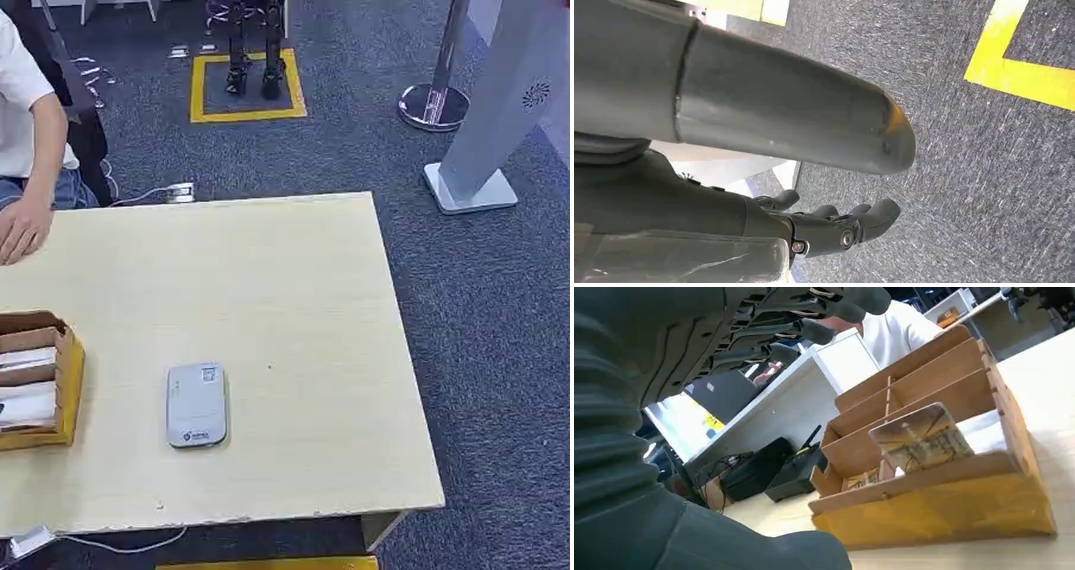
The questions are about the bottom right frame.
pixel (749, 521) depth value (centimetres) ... 62.2
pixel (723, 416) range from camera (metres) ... 0.787
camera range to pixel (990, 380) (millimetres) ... 199
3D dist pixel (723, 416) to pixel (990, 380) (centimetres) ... 74.6
